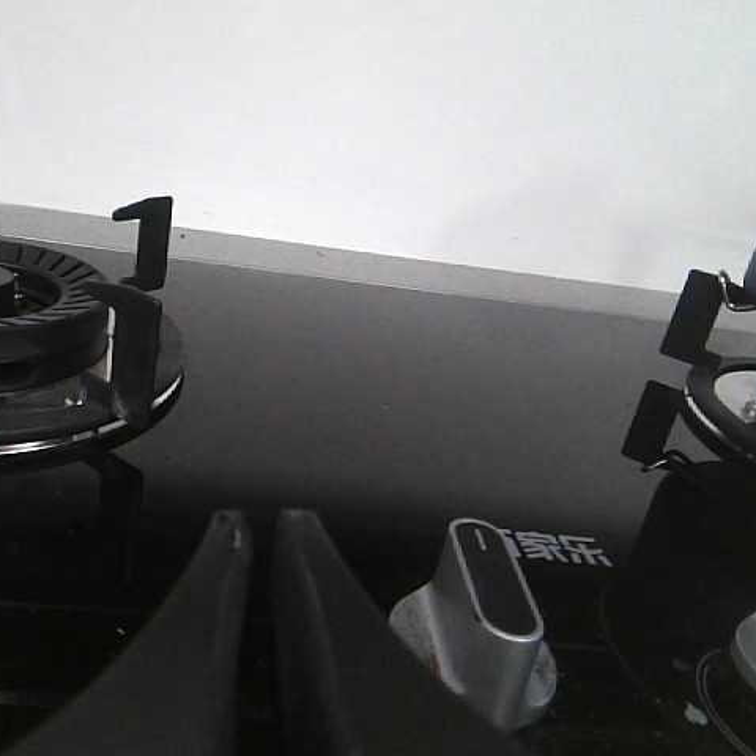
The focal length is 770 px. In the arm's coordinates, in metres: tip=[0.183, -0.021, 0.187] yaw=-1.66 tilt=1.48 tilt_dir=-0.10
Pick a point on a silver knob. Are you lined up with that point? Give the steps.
Silver knob: at (471, 622)
Where the gripper would land if lowered straight down: below the picture
Gap right in the picture ≈ 0.055 m
Gap up in the picture ≈ 0.041 m
Picture right, in the arm's axes = (cos(yaw), sin(yaw)) = (cos(-1.66), sin(-1.66)) = (-0.089, -0.996)
Picture up, in the arm's axes = (-sin(yaw), cos(yaw)) = (0.996, -0.089)
Move = gap right * picture right + gap up * picture up = 0.055 * (-0.089, -0.996) + 0.041 * (0.996, -0.089) = (0.036, -0.058) m
New position = tip + move = (0.183, -0.021) + (0.036, -0.058) = (0.219, -0.079) m
Length of the move = sqrt(0.036^2 + (-0.058)^2) = 0.068 m
Lined up (within 0.02 m)? 0.068 >= 0.02, so no
